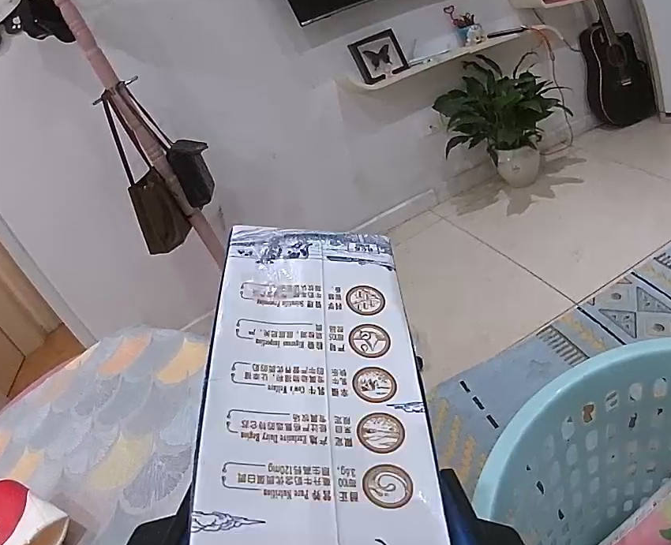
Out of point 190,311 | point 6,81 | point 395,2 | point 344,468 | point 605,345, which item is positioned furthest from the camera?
point 190,311

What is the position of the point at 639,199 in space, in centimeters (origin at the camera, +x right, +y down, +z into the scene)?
(108.8, -31.6, 151.0)

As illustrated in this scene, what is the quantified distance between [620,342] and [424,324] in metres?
0.843

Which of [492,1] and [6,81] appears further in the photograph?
[492,1]

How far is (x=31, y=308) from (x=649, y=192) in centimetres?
359.1

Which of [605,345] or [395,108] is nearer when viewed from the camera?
[605,345]

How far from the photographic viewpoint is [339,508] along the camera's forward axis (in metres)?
0.088

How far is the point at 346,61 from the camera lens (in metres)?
1.703

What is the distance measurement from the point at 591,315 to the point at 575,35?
1855 millimetres

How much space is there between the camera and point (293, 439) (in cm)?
10.0

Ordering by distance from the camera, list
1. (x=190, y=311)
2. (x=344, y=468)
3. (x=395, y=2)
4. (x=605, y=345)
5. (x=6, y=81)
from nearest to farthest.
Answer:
(x=344, y=468), (x=605, y=345), (x=6, y=81), (x=395, y=2), (x=190, y=311)

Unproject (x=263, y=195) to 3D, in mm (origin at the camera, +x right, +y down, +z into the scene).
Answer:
(-268, -293, 1813)

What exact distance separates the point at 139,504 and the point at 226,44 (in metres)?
1.642

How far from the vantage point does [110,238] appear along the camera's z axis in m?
1.691

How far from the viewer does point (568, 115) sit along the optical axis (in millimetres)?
2023

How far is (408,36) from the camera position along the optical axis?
172.2 centimetres

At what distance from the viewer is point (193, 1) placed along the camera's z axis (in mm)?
1462

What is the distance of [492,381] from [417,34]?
5.070ft

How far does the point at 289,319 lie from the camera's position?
5.11 inches

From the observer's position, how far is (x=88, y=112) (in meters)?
1.498

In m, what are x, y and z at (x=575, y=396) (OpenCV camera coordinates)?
(0.164, 0.078, 0.295)

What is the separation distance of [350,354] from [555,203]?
5.838 ft

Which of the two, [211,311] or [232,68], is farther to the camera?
[211,311]
